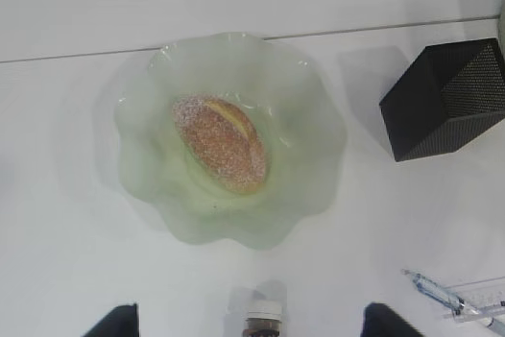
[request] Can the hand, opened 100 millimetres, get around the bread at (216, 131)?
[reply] Yes
